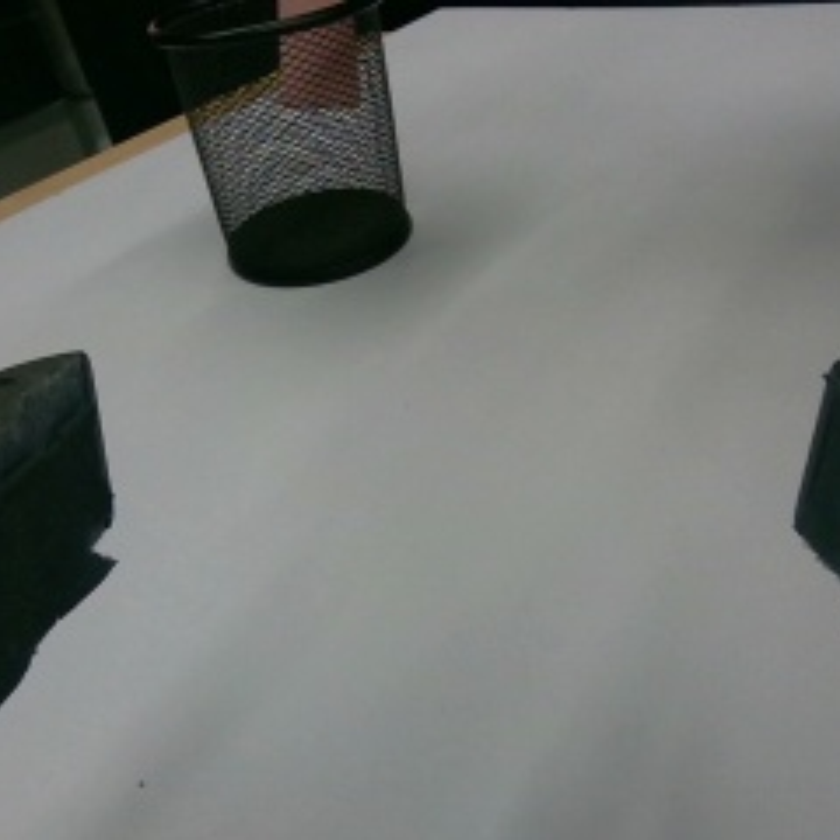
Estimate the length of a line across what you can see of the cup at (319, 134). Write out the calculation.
Real size ≈ 7.9 cm
Edge pixels: (196, 153), (394, 124)
Size in pixels = √((394 − 196)² + (153 − 124)²) = 200 px
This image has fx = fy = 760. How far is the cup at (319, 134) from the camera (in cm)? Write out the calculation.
Depth = focal length × real size / size in pixels = 760 × 7.9 / 200 = 30.0 cm
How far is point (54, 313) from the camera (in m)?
0.332
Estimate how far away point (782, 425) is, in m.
0.212
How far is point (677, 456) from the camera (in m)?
0.208
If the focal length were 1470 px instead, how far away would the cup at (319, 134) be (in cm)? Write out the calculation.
Depth = focal length × real size / size in pixels = 1470 × 7.9 / 200 = 58.1 cm
